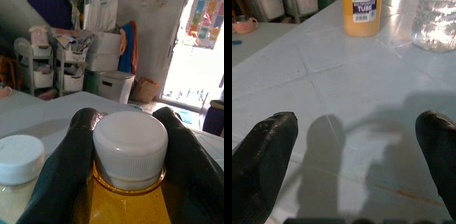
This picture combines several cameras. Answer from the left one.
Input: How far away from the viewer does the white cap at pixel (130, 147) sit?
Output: Roughly 6.1 centimeters from the viewpoint.
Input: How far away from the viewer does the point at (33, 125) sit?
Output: Roughly 44.7 centimeters from the viewpoint.
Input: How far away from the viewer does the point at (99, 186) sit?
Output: Roughly 6.8 centimeters from the viewpoint.
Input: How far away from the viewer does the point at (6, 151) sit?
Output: Roughly 13.7 centimeters from the viewpoint.
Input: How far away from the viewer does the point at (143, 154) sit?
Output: Roughly 6.0 centimeters from the viewpoint.
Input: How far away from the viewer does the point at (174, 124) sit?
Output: Roughly 7.7 centimeters from the viewpoint.
